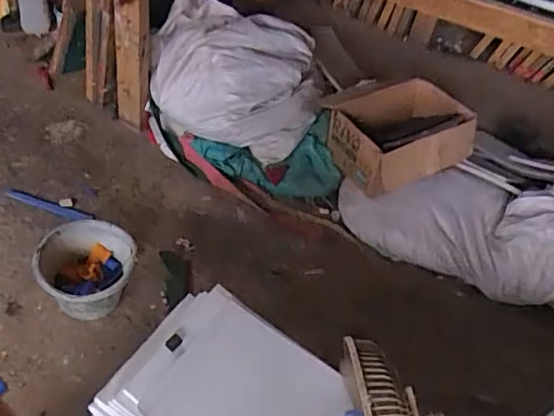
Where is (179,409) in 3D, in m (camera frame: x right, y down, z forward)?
(-0.162, 0.333, 0.896)

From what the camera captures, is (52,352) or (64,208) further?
(64,208)

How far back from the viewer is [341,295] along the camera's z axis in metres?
1.740

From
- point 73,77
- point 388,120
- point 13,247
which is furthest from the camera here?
point 73,77

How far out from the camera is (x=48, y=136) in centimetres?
178.4

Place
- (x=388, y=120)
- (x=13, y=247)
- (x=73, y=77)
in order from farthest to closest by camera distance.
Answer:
(x=73, y=77) > (x=388, y=120) > (x=13, y=247)

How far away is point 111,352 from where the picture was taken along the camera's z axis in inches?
52.53

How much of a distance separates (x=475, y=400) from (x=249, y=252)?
28.25 inches

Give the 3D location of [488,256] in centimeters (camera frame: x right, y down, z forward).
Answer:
(60.3, 14.1, 166.6)

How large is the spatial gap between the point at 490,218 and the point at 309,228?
0.521 metres

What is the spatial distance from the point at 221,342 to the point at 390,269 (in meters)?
0.883

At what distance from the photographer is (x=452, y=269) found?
170.8 centimetres

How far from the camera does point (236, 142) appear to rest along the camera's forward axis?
1762 mm

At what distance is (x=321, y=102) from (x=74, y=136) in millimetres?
817

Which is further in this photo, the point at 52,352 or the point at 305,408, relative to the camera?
the point at 52,352

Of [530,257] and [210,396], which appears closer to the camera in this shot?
[210,396]

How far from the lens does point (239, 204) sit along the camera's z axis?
179.5cm

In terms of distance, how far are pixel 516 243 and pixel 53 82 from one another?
1.631 m

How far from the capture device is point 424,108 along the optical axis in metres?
1.732

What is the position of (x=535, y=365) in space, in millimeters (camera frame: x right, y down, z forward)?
(655, 404, 1481)

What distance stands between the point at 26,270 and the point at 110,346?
312 millimetres

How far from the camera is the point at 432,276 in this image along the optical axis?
5.676ft

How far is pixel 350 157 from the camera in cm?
172.7
